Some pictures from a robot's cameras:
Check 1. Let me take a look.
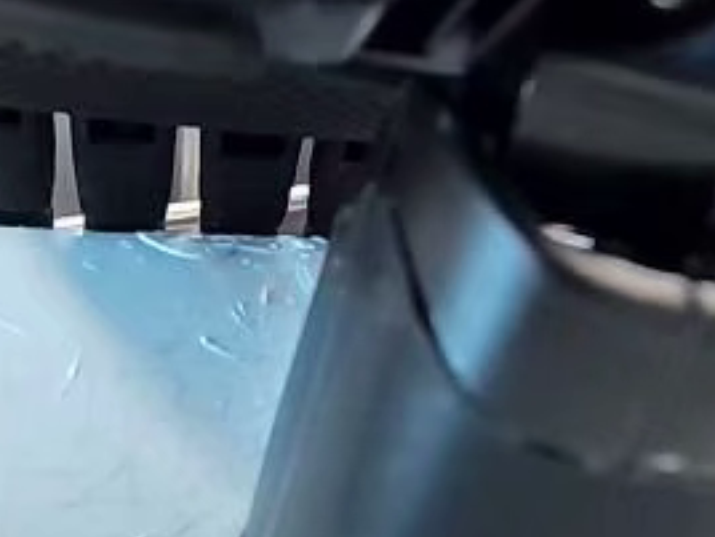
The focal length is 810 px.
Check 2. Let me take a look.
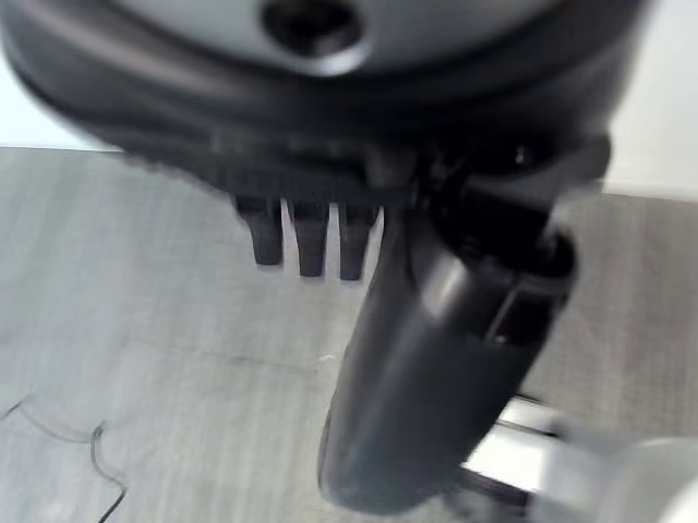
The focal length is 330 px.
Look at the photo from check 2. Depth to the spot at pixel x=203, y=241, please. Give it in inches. 25.2 inches.
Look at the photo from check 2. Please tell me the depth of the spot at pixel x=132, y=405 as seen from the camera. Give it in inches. 24.4 inches.
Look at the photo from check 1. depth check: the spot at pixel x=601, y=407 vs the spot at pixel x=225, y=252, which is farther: The spot at pixel x=225, y=252.
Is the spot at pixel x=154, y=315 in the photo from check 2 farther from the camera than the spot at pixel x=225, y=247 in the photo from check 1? Yes.
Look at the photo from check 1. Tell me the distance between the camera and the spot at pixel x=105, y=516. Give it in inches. 3.5 inches.
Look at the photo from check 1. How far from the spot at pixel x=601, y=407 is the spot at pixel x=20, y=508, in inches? 2.6 inches.
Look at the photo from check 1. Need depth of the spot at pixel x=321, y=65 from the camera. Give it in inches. 2.5 inches.
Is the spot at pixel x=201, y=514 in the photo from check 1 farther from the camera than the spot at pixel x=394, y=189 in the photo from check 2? Yes.
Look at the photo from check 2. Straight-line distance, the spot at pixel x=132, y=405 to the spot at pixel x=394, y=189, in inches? 29.8 inches.
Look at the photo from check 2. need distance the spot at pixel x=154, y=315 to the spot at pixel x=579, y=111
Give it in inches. 28.5 inches.
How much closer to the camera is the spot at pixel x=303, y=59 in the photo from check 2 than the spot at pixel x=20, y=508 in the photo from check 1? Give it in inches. 1.6 inches.
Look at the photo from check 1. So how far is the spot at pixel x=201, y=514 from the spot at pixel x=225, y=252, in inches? 1.4 inches.
